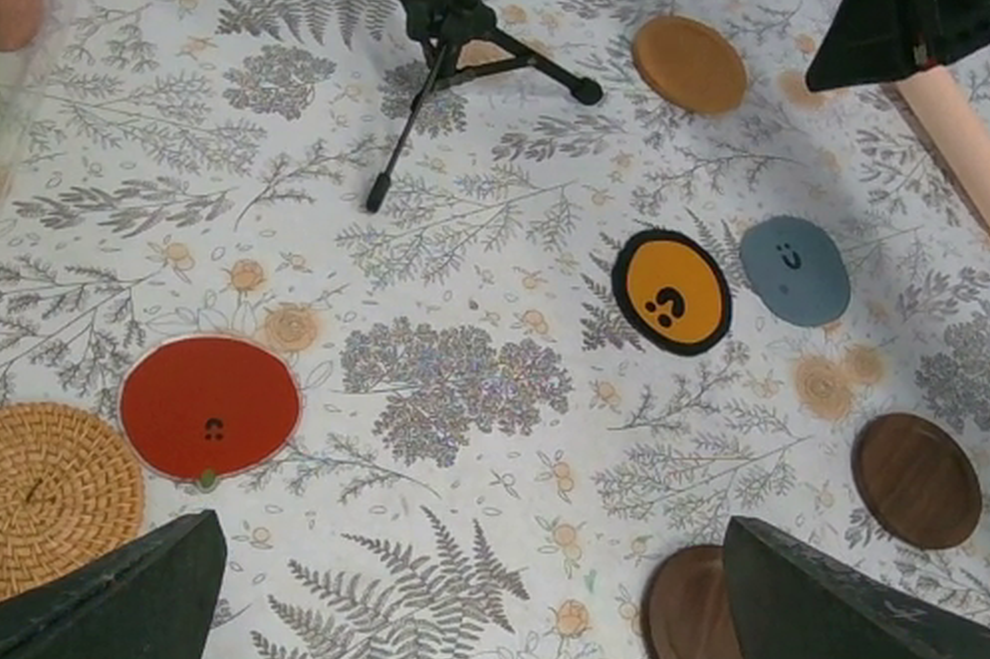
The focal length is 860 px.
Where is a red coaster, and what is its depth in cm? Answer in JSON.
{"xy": [212, 399], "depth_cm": 43.0}
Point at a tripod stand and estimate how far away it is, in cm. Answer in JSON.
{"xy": [451, 18], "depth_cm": 49.2}
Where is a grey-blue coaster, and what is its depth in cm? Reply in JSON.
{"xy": [791, 257], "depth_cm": 58.4}
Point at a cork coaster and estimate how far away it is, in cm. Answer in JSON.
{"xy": [28, 482], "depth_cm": 38.9}
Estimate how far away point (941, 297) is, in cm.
61.1
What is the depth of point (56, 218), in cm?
44.9
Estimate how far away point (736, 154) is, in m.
0.612
